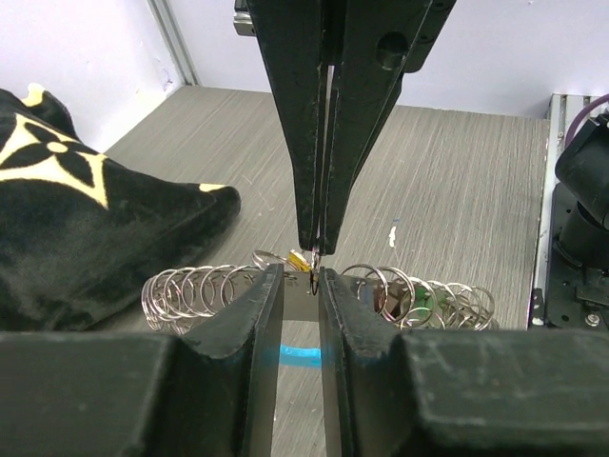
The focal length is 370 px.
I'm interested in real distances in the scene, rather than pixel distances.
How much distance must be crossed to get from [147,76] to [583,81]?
780 millimetres

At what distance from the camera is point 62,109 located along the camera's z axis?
0.514 metres

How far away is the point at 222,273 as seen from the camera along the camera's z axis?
0.162 m

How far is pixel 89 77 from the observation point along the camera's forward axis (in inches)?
26.04

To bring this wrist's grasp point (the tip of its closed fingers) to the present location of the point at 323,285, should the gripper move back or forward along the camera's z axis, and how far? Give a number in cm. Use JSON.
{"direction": "back", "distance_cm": 3.1}

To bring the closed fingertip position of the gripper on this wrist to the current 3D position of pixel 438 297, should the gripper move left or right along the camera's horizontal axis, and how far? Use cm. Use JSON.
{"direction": "right", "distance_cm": 6.0}

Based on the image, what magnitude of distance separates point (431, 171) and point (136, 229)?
378 millimetres

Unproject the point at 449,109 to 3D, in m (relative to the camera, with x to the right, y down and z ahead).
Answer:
(0.233, -0.193, 0.596)

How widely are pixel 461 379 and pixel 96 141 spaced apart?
79.8 cm

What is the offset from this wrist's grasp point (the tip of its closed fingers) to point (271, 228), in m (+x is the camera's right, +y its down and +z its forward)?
(-0.041, -0.020, 0.340)

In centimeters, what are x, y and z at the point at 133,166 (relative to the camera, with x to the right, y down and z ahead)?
(-29.5, -11.0, 63.9)

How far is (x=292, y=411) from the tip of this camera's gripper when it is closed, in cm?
23.7

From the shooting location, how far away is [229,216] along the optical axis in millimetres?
480

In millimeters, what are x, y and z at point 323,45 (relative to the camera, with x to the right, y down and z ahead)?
(5, -49, 98)

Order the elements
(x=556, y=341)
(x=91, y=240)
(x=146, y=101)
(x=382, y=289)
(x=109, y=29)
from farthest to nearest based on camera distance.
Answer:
(x=146, y=101) > (x=109, y=29) > (x=91, y=240) > (x=382, y=289) > (x=556, y=341)

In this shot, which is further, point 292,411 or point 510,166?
point 510,166

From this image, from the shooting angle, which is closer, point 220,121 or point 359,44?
point 359,44

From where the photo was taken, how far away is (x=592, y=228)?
1.102 ft

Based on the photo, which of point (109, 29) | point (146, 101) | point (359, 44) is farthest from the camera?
point (146, 101)

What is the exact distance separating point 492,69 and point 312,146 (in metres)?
0.599

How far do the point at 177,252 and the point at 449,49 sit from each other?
51.4 cm

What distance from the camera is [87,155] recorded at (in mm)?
391

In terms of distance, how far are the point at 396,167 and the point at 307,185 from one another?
42.8 cm

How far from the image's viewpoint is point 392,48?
0.095 metres

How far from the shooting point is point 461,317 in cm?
16.5

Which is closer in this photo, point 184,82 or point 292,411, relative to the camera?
point 292,411

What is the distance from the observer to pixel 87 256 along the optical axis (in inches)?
14.33
